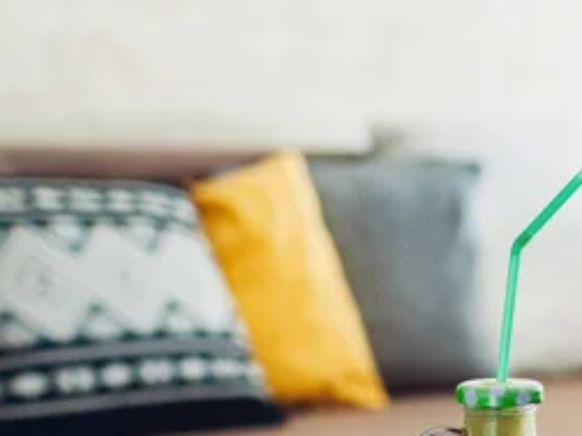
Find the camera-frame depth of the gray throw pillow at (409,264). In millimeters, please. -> 2748
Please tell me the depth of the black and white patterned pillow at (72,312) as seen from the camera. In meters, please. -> 2.360
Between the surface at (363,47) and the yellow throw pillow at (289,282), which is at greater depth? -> surface at (363,47)
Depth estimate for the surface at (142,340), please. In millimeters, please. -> 2400
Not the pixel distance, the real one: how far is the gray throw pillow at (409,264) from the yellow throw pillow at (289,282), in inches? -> 8.0
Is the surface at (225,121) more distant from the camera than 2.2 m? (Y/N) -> Y.
